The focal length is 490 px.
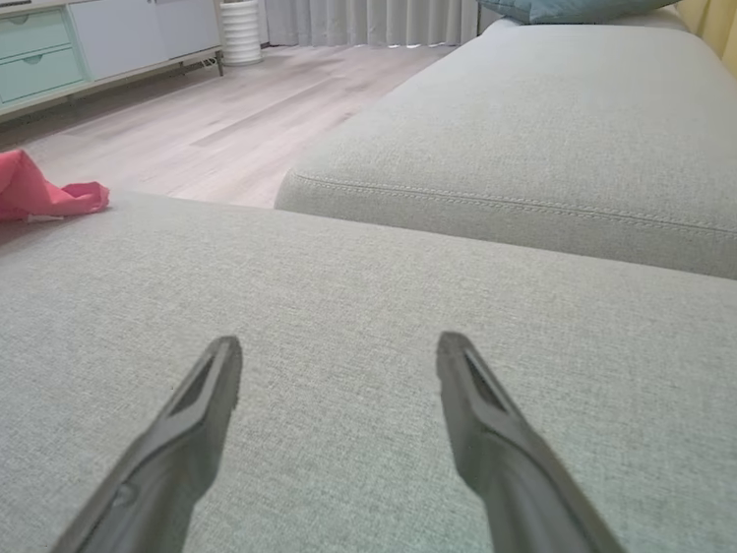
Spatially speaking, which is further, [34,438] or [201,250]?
[201,250]

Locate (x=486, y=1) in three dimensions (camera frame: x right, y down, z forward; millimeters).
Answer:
(367, -861, 1604)

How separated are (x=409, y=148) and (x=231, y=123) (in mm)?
1698

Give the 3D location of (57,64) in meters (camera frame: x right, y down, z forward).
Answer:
(-1.347, -0.922, 2.045)

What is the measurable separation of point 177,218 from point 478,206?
11.06 inches

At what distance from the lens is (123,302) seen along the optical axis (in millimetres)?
265

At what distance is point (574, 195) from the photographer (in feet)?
1.528

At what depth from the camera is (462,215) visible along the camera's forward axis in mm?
493

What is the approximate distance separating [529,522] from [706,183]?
488mm

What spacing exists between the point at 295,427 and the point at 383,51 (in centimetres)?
356.4

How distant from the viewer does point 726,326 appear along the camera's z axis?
0.778 ft

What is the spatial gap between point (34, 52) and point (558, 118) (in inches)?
87.92

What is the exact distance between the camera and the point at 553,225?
0.463 meters

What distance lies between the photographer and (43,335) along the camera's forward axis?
0.241m

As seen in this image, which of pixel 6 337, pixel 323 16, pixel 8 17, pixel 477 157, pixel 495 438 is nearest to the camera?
pixel 495 438

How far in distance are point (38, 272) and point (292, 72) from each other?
2922 millimetres

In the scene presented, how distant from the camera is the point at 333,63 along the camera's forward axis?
3.108 metres

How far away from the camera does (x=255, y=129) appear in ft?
6.405

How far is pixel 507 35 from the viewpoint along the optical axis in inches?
47.16

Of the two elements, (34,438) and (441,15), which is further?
(441,15)

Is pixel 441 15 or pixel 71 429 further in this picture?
pixel 441 15

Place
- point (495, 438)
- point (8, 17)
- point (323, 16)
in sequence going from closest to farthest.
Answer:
1. point (495, 438)
2. point (8, 17)
3. point (323, 16)

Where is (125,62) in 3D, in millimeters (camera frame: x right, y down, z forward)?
(-1193, -1051, 2354)
